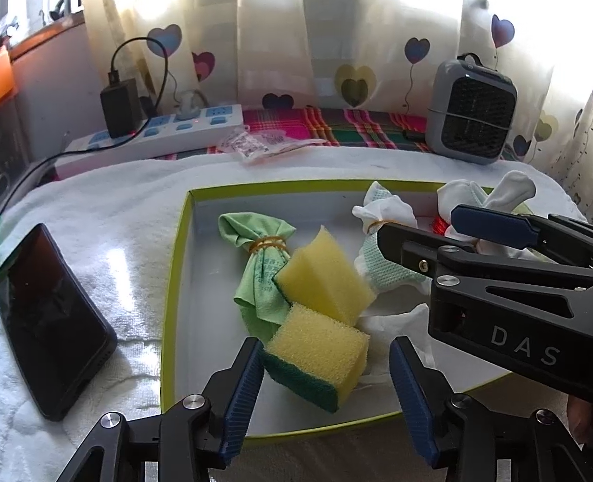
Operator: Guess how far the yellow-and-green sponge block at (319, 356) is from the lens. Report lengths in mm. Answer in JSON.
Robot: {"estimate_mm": 104}
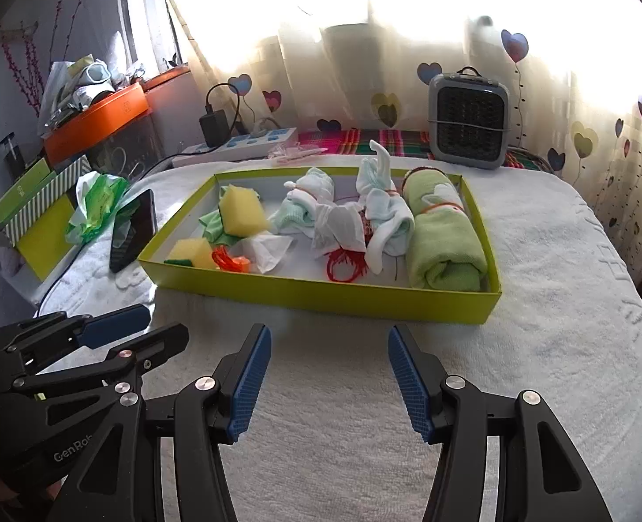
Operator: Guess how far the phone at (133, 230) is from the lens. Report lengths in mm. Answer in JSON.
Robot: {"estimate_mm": 284}
